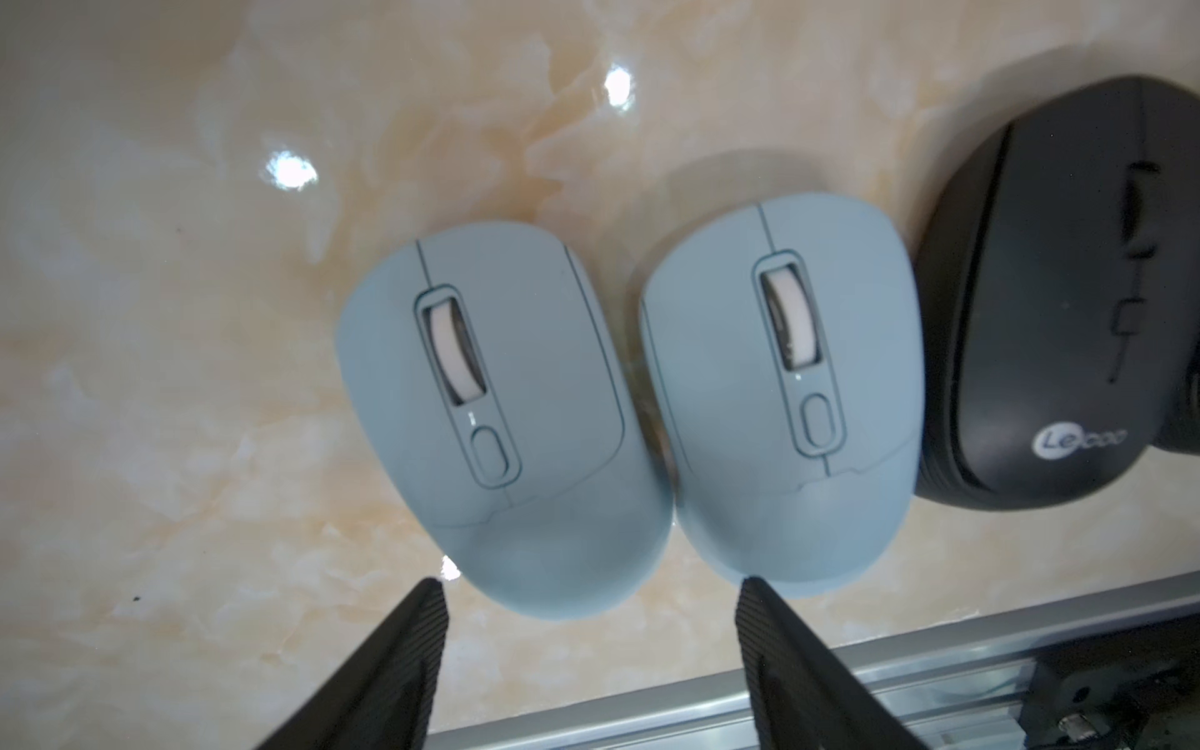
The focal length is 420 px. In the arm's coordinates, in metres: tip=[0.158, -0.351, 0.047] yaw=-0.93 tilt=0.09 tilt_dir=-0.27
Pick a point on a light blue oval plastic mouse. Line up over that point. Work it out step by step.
Light blue oval plastic mouse: pixel (781, 319)
Where the gripper would land: (594, 589)
Error right in the image ≈ 0.039 m
Error up in the image ≈ 0.059 m
Image right, in the arm's axes = (cos(yaw), sin(yaw)) = (cos(-0.93), sin(-0.93)) = (0.598, -0.802)
Image up, in the arm's axes = (-sin(yaw), cos(yaw)) = (0.802, 0.598)
Move = error right * image right + error up * image up = 0.039 * (0.598, -0.802) + 0.059 * (0.802, 0.598) = (0.071, 0.004) m
Target = tip + move = (0.158, -0.351) + (0.071, 0.004) = (0.229, -0.347) m
Length of the move = sqrt(0.071^2 + 0.004^2) = 0.071 m
Lined up before moving (within 0.02 m)? 0.071 >= 0.02, so no
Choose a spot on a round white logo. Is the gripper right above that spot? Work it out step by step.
Round white logo: pixel (1060, 439)
Where the gripper would land: (594, 589)
Error right in the image ≈ 0.105 m
Error up in the image ≈ 0.033 m
Image right, in the arm's axes = (cos(yaw), sin(yaw)) = (cos(-0.93), sin(-0.93)) = (0.598, -0.802)
Image up, in the arm's axes = (-sin(yaw), cos(yaw)) = (0.802, 0.598)
Move = error right * image right + error up * image up = 0.105 * (0.598, -0.802) + 0.033 * (0.802, 0.598) = (0.089, -0.064) m
Target = tip + move = (0.158, -0.351) + (0.089, -0.064) = (0.247, -0.415) m
Length of the move = sqrt(0.089^2 + (-0.064)^2) = 0.110 m
Lined up (within 0.02 m)? 0.110 >= 0.02, so no
